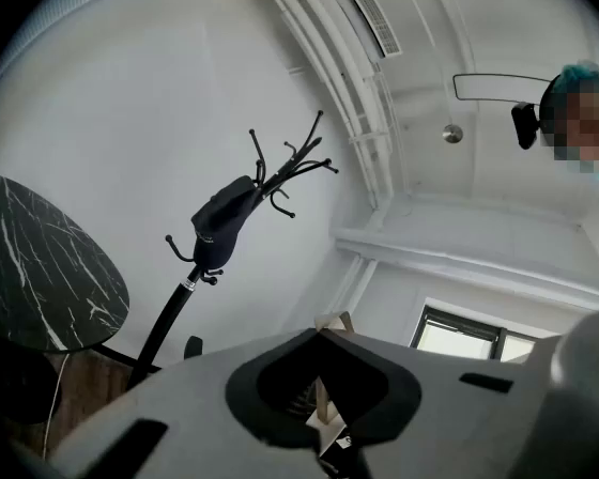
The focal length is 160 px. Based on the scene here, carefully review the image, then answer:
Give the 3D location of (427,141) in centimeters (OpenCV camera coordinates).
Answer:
(152.1, -123.8, 146.4)

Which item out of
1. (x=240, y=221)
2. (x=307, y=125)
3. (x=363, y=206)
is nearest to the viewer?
(x=240, y=221)

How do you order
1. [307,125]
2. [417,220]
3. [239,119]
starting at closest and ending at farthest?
1. [239,119]
2. [307,125]
3. [417,220]

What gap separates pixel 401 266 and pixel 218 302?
65.38 inches

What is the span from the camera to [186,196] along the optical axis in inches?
34.67

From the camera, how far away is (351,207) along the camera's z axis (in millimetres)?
2021

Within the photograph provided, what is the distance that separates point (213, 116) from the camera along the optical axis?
0.88m

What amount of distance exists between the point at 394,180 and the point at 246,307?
7.537 feet

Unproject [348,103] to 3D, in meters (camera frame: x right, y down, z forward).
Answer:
(0.424, -1.299, 1.236)

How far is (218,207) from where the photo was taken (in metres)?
0.38

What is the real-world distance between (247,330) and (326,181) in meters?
1.65

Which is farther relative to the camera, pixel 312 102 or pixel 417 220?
pixel 417 220

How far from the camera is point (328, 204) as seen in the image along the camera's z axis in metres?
1.72

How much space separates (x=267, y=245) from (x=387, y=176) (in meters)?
1.49

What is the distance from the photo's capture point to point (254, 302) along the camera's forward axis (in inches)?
50.65

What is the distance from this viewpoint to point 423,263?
1.18 m

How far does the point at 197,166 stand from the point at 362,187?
1939 millimetres

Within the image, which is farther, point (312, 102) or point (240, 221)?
point (312, 102)

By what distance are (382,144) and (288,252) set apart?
1.43 meters

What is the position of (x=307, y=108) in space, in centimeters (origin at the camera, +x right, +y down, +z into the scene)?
(5.1, -127.5, 134.0)

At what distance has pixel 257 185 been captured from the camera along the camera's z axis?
47.9 cm

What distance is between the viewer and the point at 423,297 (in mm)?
1256

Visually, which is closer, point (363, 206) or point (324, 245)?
point (324, 245)
